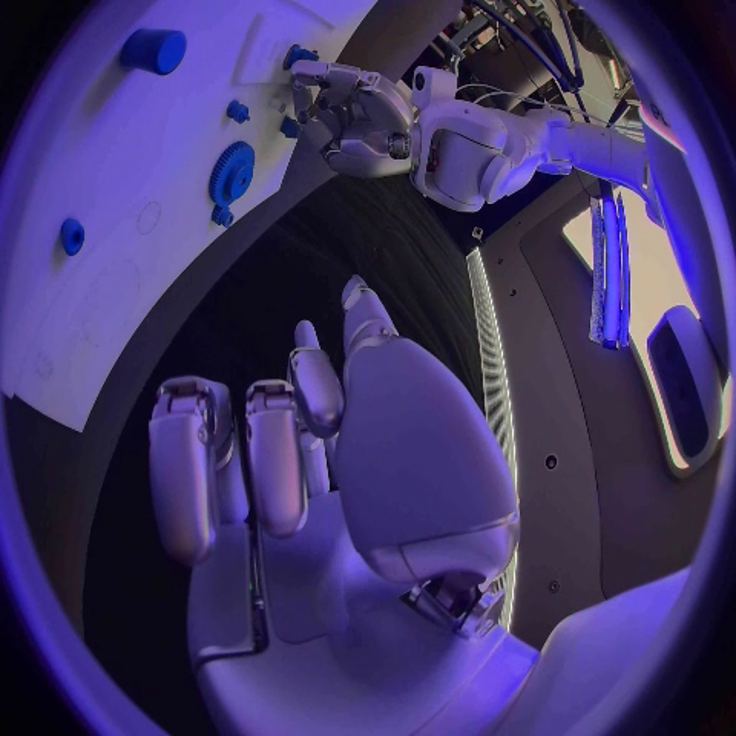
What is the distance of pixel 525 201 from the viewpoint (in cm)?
208.2

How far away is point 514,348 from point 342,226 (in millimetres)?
1594

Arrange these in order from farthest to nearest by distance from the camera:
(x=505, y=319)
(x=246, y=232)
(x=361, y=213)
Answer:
1. (x=505, y=319)
2. (x=361, y=213)
3. (x=246, y=232)

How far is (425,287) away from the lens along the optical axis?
56.76 inches

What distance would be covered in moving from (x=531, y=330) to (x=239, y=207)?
205.6 centimetres

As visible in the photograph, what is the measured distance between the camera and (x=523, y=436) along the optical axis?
1.151 metres

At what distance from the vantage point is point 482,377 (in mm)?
1645

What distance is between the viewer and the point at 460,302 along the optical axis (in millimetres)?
1876

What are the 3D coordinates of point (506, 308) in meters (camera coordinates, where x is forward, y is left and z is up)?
(1.760, -1.464, 0.476)

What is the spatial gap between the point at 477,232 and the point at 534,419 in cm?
233.6

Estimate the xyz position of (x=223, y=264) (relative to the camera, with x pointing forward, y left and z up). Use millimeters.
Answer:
(302, 249, 148)

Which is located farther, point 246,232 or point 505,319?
point 505,319

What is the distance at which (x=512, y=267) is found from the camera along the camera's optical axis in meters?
1.913

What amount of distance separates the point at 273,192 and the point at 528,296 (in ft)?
7.362

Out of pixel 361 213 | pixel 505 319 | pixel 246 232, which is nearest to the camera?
pixel 246 232

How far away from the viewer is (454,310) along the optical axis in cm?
169.2

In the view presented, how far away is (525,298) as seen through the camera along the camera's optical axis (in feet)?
5.319

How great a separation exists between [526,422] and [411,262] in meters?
1.256

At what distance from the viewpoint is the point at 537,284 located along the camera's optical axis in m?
1.558

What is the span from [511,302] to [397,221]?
4.330 feet

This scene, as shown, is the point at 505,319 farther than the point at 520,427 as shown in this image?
Yes

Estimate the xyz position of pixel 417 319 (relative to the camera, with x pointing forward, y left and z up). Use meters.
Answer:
(1.217, -0.339, 0.234)
